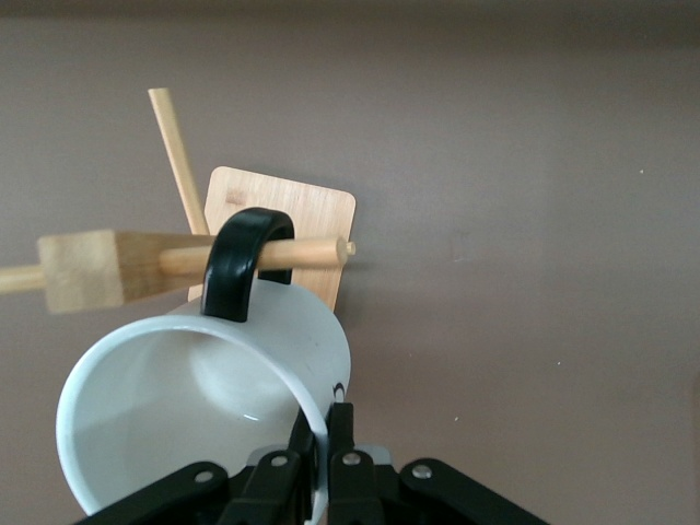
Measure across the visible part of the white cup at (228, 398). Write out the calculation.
Real size ≈ 8.6 cm
Edges: (63, 392), (331, 403)
Size in pixels = √((331 - 63)² + (403 - 392)²) = 268 px
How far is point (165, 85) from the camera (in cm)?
45.9
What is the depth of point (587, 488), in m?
0.481
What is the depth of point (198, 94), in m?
0.459
